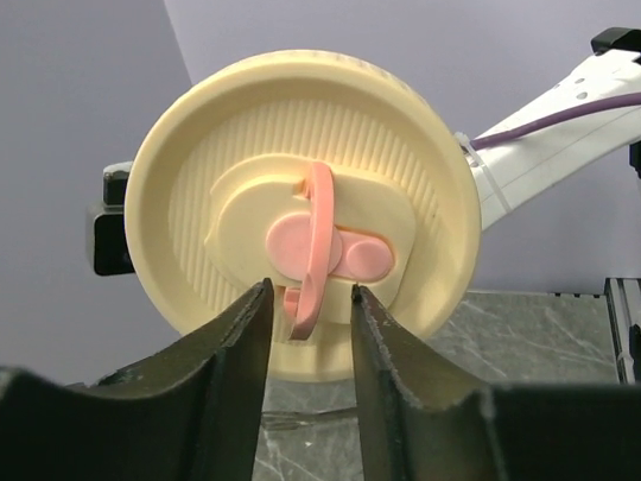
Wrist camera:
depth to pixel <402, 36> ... 69 centimetres
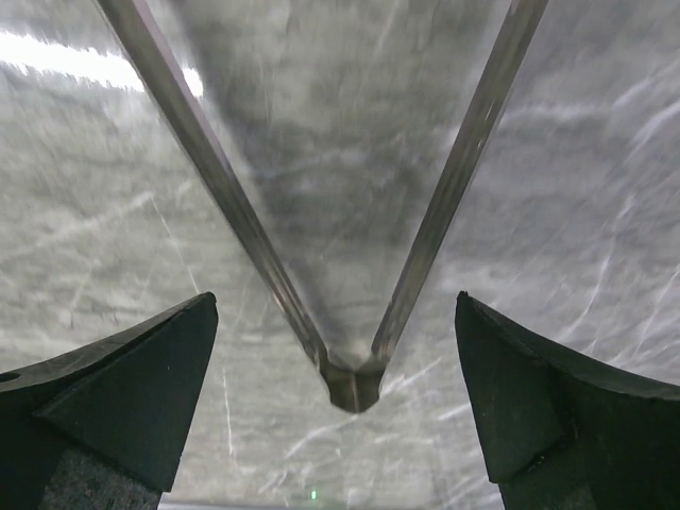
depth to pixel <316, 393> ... 23 centimetres
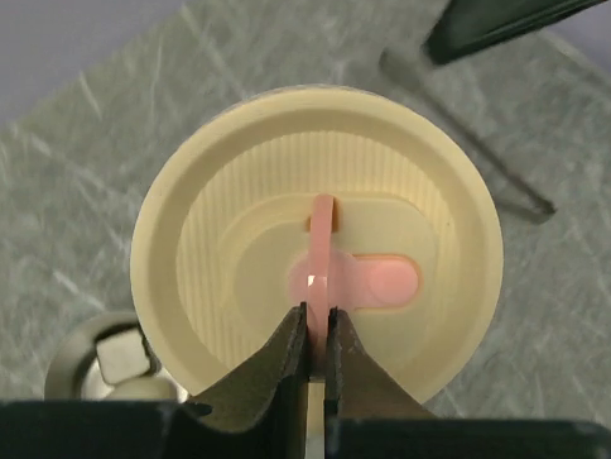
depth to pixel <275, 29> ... 63 centimetres
